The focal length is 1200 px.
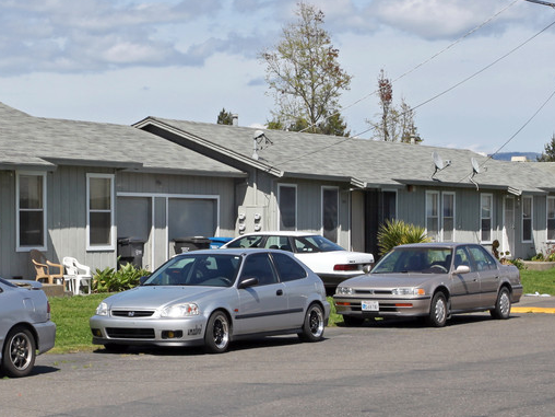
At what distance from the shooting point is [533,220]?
165ft

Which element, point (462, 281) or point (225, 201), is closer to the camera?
point (462, 281)

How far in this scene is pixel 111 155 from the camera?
28.7 meters

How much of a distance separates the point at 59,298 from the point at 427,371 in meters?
11.7

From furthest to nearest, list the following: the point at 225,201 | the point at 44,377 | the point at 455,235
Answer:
the point at 455,235 > the point at 225,201 > the point at 44,377

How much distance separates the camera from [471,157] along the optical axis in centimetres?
4713

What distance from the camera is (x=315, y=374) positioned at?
14254mm

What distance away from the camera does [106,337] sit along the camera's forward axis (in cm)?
1664

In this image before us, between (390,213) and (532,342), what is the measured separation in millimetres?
21013

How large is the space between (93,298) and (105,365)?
951 cm

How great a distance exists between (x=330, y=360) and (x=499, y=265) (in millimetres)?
9023

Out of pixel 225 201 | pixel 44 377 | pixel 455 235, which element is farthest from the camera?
pixel 455 235

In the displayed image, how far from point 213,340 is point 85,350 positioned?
6.45 ft

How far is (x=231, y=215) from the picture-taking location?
112ft

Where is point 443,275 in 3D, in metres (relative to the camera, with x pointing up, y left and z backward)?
(-1.20, -2.94, -22.19)

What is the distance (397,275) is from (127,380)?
30.9 ft

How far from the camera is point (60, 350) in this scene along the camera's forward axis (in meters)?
17.1

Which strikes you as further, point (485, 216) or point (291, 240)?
point (485, 216)

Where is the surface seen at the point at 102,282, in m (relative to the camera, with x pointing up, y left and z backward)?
(-1.67, 3.93, -26.79)

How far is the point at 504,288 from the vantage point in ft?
78.7

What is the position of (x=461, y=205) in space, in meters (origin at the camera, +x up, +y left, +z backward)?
(0.12, -6.54, -44.43)

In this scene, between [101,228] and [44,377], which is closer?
[44,377]

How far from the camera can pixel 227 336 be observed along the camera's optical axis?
17117 millimetres
